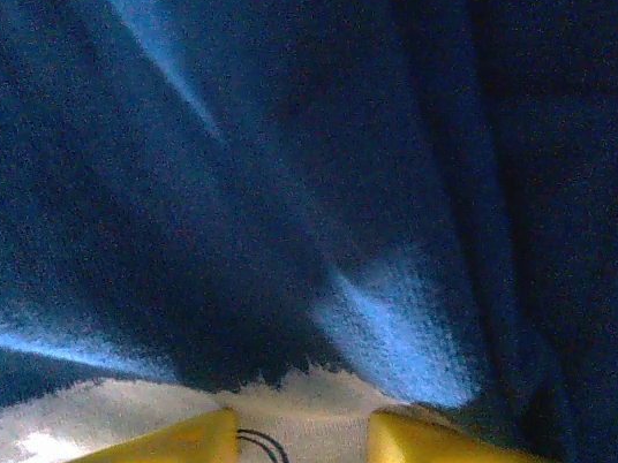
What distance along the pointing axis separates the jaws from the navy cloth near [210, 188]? 0.7 centimeters
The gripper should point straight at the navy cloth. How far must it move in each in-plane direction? 1.6 centimeters left, 5.0 centimeters up
